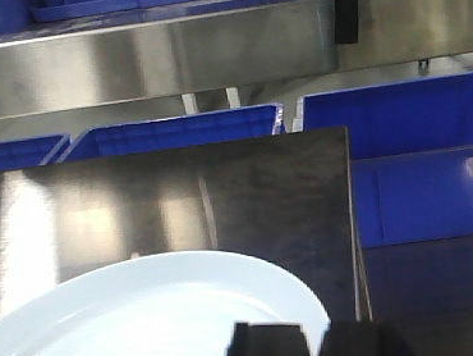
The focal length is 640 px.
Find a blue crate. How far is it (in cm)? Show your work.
Pixel: (255, 121)
Edges: (70, 146), (280, 118)
Size in the image = sqrt((280 - 70)^2 + (146 - 118)^2) = 212 px
Real size ≈ 37.8 cm
Depth = focal length * real size / size in the image = 640 * 37.8 / 212 = 114.1 cm
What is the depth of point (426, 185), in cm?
105.2
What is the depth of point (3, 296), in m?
0.388
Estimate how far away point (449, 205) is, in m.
1.075
